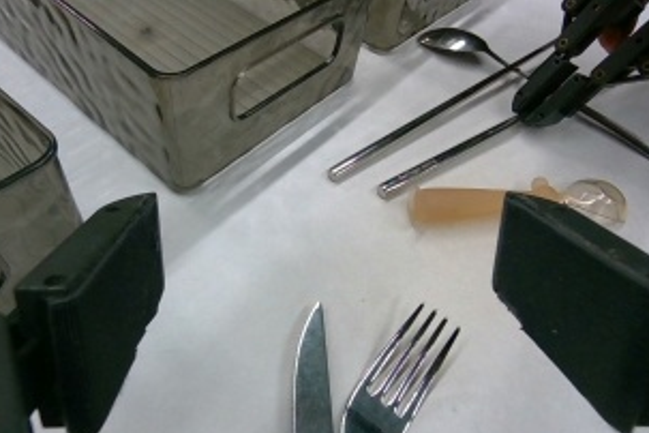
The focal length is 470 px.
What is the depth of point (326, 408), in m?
0.179
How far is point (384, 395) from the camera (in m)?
0.185
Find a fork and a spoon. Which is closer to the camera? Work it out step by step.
Fork: at (393, 389), depth ≈ 18.8 cm
Spoon: at (442, 206), depth ≈ 23.7 cm
Compare the depths: 18.8 < 23.7
Answer: fork
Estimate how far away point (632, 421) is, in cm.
6.9
